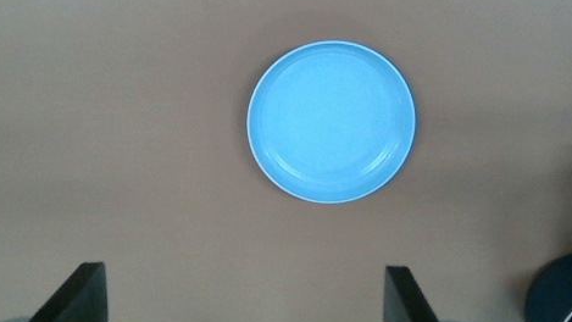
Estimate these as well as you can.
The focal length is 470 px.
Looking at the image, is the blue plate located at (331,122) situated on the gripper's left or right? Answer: right
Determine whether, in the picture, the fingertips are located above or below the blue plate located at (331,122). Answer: Below.
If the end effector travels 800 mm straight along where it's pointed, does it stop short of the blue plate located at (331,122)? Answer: No.
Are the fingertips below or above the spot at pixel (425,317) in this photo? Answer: Above.
